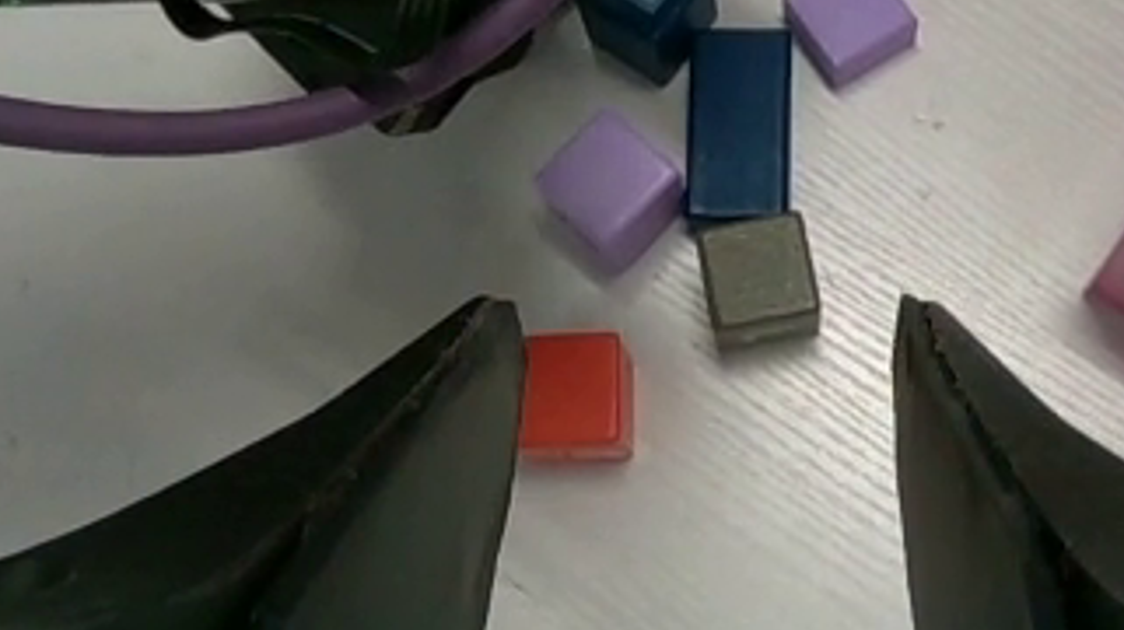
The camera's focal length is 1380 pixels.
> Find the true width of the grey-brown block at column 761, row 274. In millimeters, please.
30 millimeters or so.
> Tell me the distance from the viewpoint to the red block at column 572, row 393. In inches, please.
I'd say 14.0 inches.
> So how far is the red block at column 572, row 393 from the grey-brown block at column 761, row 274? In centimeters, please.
~5.9 centimeters
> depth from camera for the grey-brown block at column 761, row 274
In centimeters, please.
The grey-brown block at column 761, row 274 sits about 36.8 centimeters away.
